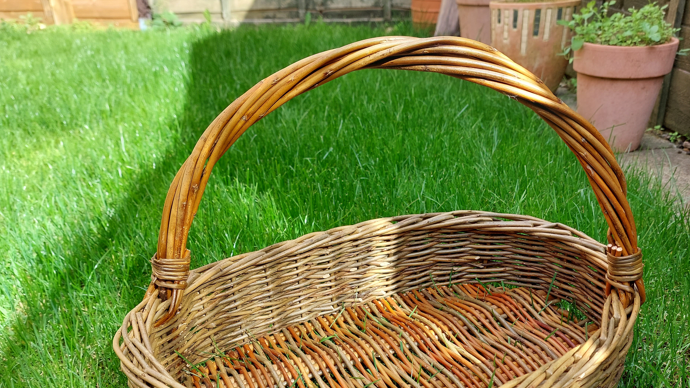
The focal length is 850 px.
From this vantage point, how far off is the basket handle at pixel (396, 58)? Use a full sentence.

In camera coordinates, the basket handle at pixel (396, 58) has a depth of 0.803 m.

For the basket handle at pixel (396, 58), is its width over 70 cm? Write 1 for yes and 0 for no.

0

